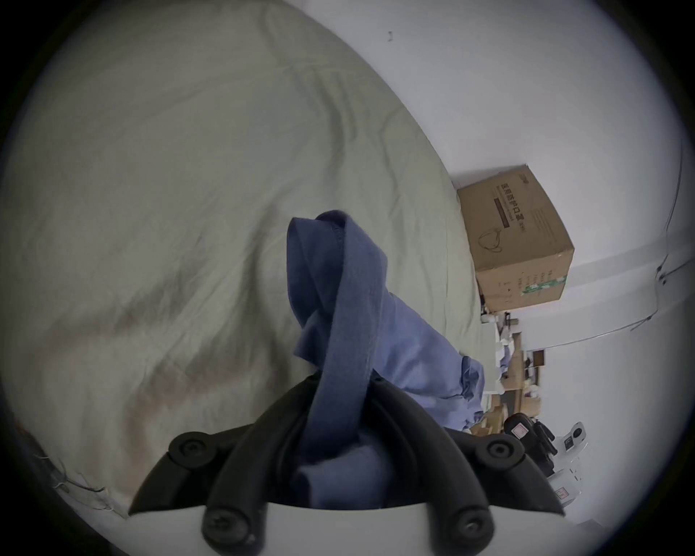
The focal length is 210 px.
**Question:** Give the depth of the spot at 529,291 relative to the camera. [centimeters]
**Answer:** 81.2 cm

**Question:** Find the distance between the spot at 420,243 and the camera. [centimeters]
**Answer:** 32.9 cm

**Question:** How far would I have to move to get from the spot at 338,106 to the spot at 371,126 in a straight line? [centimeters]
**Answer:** 9.0 cm

